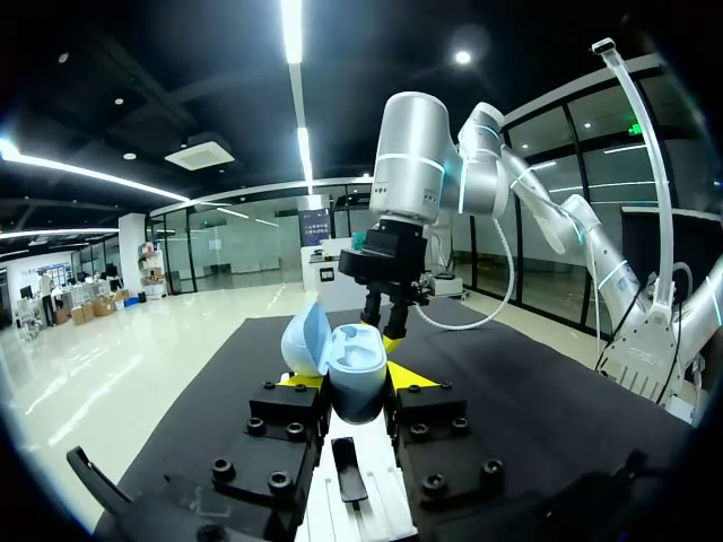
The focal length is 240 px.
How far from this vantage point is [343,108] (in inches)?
103.60

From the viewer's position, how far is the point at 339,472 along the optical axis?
155 millimetres

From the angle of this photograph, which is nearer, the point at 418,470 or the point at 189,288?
the point at 418,470

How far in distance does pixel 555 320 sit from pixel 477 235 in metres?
1.863

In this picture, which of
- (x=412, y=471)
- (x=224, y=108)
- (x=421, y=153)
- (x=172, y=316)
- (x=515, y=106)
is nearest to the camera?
(x=412, y=471)

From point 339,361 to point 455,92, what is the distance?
11.043 ft

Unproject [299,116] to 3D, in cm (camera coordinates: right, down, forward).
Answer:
(-78.0, -189.4, 231.5)

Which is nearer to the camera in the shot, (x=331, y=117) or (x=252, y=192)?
(x=331, y=117)

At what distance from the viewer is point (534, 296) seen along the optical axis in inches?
89.68

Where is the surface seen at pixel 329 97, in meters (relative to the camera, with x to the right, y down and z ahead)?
(-0.441, -2.188, 2.314)

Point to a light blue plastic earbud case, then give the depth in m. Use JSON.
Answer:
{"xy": [348, 365], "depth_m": 0.096}

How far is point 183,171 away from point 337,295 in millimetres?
3821

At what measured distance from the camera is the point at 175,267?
4.344m

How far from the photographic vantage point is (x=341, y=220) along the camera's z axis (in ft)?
16.123

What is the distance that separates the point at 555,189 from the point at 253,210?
5446mm

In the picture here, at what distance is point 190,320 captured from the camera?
271.7 centimetres

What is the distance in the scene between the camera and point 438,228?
3.202 metres

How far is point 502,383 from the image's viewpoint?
11.15 inches
